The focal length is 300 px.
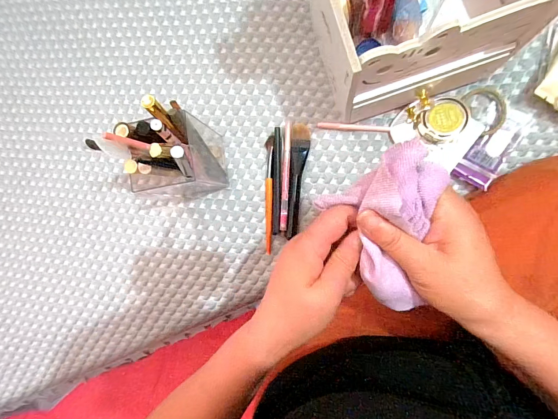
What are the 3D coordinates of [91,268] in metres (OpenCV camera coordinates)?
(-0.272, 0.085, 0.426)

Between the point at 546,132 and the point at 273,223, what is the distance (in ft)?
1.093

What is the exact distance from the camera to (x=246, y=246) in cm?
39.2

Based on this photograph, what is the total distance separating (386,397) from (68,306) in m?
0.446

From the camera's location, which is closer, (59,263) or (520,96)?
(520,96)

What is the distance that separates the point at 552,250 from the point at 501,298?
169 mm

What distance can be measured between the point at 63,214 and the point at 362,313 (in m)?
0.448

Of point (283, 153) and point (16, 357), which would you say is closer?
point (283, 153)

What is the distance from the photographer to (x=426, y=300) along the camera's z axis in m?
0.219

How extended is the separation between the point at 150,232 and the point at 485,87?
46.1 centimetres

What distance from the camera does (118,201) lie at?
16.52 inches

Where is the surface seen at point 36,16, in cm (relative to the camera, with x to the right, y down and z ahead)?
(-37.4, -29.8, 45.5)

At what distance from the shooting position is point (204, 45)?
1.327 ft

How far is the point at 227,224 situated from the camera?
15.46 inches

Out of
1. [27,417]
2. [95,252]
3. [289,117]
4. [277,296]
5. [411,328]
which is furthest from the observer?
[27,417]

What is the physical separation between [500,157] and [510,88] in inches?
3.21

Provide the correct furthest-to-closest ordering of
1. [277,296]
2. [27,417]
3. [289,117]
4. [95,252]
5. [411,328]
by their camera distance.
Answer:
[27,417] → [95,252] → [289,117] → [411,328] → [277,296]

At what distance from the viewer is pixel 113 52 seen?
42.9 cm

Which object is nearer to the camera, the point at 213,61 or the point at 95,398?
the point at 213,61

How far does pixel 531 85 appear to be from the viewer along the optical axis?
33.4 centimetres

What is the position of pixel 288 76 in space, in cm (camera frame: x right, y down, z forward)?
(1.3, -17.3, 38.6)

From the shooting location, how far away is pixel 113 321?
0.423 m

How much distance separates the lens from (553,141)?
1.110ft
